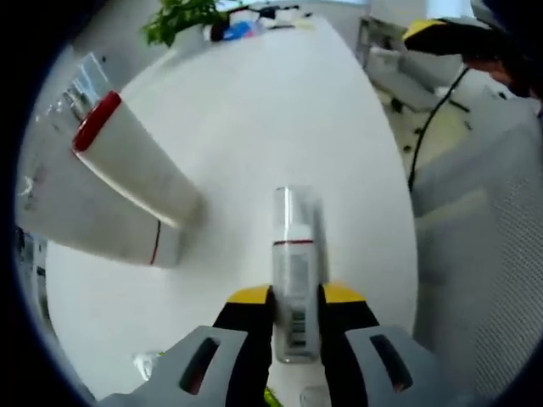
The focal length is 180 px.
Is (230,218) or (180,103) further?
(180,103)

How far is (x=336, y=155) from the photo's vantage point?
0.554 feet

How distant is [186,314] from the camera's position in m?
0.118

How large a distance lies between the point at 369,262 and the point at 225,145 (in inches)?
7.31

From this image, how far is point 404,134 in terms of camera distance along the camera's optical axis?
111.2cm

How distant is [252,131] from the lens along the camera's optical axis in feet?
0.622

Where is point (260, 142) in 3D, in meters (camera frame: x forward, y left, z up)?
(0.181, 0.031, 0.070)

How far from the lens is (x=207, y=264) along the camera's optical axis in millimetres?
136

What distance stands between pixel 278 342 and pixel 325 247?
7.9 cm

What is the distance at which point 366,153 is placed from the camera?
168mm

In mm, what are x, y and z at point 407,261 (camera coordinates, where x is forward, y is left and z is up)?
(125, -101, -45)

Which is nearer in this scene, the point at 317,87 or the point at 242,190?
the point at 242,190

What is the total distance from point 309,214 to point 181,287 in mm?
127

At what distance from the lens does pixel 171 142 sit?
0.659 feet

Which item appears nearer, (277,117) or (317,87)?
(277,117)

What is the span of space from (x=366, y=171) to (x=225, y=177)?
0.137m

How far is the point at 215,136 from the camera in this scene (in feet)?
0.634

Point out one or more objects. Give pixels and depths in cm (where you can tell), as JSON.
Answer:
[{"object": "white table", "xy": [254, 110], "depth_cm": 20.6}, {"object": "slim clear bottle", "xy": [295, 271]}]
